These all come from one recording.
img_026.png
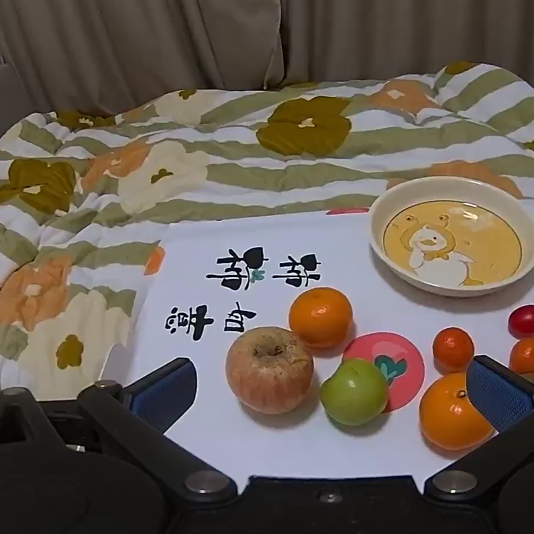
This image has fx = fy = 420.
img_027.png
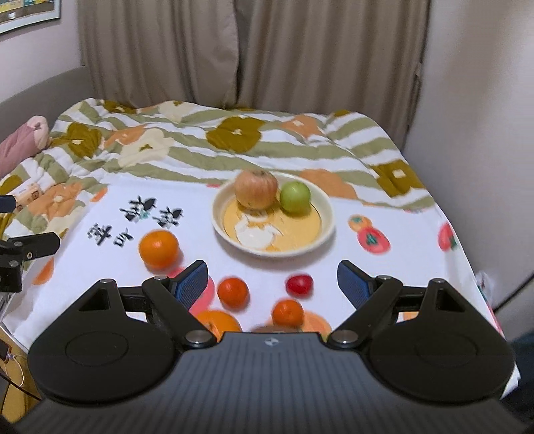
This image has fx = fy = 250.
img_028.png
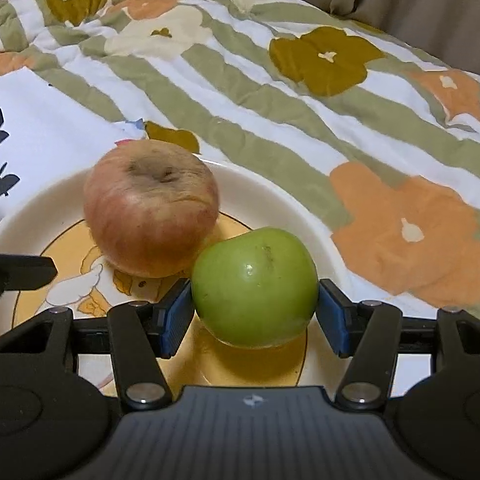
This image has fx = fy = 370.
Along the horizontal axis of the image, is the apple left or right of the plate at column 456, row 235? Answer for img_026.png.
left
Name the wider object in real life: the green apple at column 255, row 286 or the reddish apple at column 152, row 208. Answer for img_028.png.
the reddish apple
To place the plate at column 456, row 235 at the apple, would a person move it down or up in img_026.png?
down
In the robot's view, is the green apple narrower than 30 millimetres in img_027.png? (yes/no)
no
